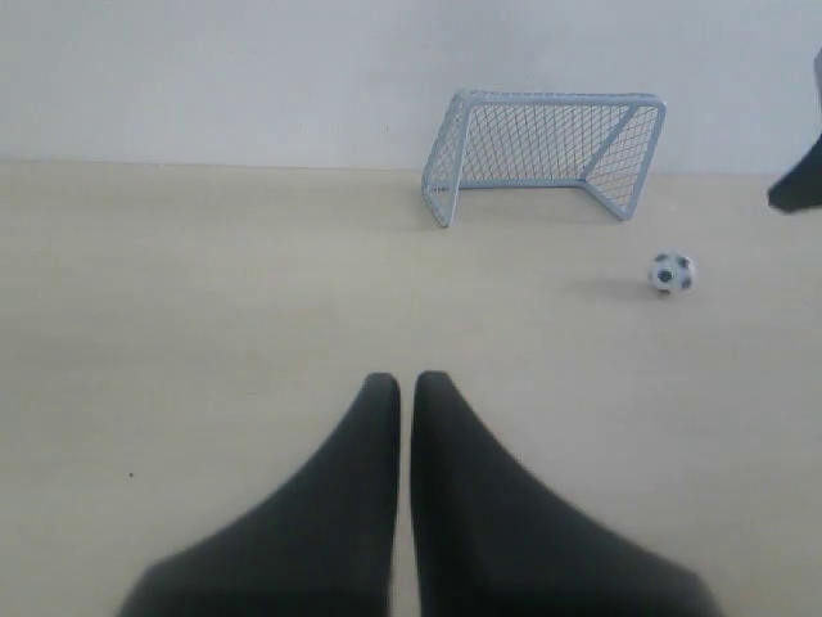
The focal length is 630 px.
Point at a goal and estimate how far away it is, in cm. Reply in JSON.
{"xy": [501, 140], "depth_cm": 68.3}
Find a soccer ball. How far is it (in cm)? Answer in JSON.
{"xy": [672, 275], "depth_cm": 51.3}
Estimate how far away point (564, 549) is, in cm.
6.2
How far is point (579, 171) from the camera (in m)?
0.717
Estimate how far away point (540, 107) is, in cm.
64.3
